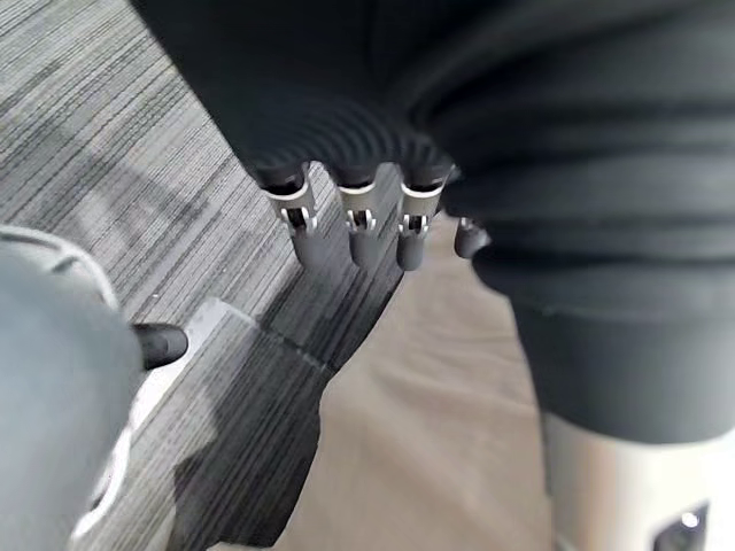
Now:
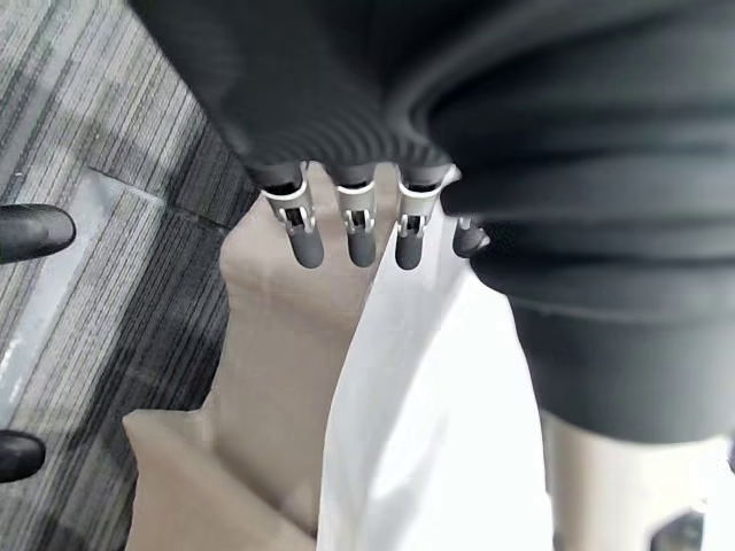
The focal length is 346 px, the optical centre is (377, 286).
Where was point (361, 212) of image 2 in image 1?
on the gripper
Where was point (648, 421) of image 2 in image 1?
on the gripper
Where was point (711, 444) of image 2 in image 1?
on the gripper
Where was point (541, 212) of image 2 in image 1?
on the gripper
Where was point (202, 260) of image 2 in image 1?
[278, 377]
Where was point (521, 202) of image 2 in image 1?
on the gripper
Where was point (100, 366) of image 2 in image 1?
[168, 476]
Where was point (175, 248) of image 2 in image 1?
[261, 367]
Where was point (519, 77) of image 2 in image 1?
on the gripper
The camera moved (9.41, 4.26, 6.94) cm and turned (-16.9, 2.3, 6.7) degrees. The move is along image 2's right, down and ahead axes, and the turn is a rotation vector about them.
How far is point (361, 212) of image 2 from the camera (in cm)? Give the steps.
Same point in image 1: it moves with the camera, so can't triangulate
Estimated depth ≈ 14.8 cm
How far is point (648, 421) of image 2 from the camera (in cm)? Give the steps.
Same point in image 1: it moves with the camera, so can't triangulate
Estimated depth ≈ 5.7 cm
